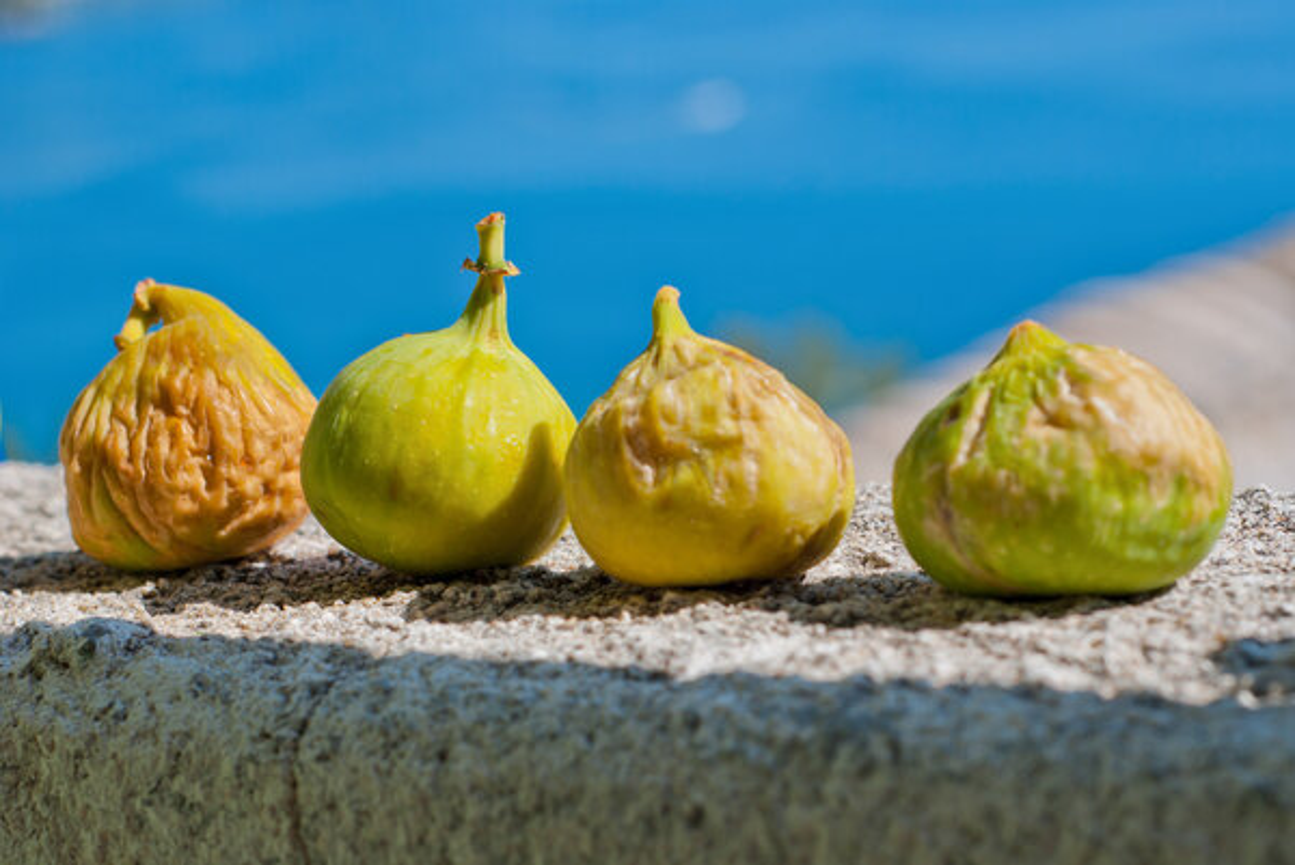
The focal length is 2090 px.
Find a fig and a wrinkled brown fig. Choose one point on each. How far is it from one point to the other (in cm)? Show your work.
Fig: pixel (441, 443), depth ≈ 33.7 cm
Wrinkled brown fig: pixel (184, 438), depth ≈ 36.7 cm
Difference across the image ≈ 4.8 cm
Depth difference = 36.7 - 33.7 = 3.0 cm
Total distance = sqrt(difference across the image^2 + depth difference^2) = sqrt(4.8^2 + 3.0^2) = 5.7 cm
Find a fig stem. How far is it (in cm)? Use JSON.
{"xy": [488, 283], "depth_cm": 35.5}
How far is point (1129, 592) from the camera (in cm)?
30.9
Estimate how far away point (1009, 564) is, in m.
0.304
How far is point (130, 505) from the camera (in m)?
0.368
